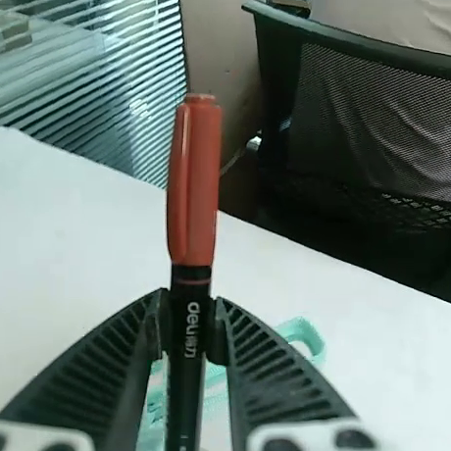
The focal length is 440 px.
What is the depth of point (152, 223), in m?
0.630
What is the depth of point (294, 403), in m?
0.090
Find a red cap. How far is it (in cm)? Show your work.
Position in the image: (195, 151)
Edge pixels: (188, 265), (199, 94)
Apparent span = √((199 − 188)² + (265 − 94)²) = 171 px
True span ≈ 4.9 cm
Depth = focal length × true span / apparent span = 440 × 4.9 / 171 = 12.6 cm
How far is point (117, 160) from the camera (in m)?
1.223
